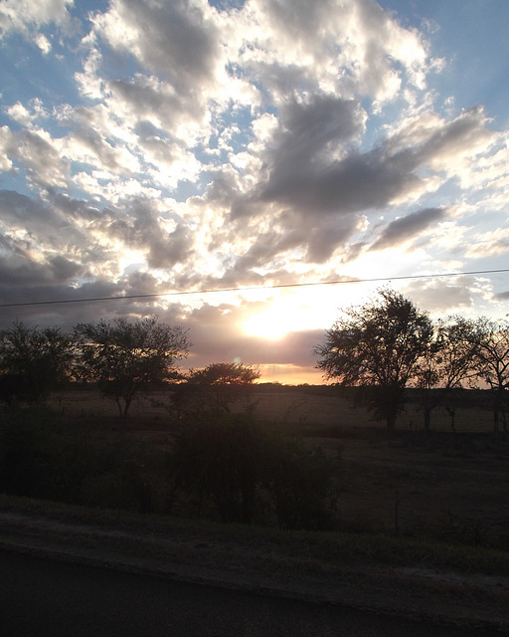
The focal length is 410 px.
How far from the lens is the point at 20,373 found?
4034 centimetres

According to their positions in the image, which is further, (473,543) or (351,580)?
(473,543)

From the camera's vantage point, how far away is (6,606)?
448cm

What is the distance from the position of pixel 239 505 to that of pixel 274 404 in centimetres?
5386

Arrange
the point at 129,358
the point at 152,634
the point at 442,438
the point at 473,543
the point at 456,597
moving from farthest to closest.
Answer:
1. the point at 129,358
2. the point at 442,438
3. the point at 473,543
4. the point at 456,597
5. the point at 152,634

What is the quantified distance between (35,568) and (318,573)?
3.82 m

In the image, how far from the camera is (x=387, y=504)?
14.5 m

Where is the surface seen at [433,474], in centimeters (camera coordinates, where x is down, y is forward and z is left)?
(696, 1844, -803)

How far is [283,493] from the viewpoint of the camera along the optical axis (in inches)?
394

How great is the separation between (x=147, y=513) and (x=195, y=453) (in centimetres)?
177

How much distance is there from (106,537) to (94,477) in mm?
7009

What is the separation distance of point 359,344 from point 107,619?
33.3m

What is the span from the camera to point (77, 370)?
41.7 m

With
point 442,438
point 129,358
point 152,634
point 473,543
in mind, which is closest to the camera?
point 152,634

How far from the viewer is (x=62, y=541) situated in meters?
6.63

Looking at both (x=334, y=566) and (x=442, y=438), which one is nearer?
(x=334, y=566)

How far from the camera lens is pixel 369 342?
35500 mm

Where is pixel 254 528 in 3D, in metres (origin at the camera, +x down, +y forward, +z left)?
(3.98, 7.83, -0.01)

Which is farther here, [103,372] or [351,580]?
[103,372]

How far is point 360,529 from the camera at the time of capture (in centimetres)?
1030

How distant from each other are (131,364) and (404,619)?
122ft

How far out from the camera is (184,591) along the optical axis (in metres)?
4.93

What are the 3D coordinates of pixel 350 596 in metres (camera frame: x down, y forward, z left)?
(3.24, 4.81, -1.12)
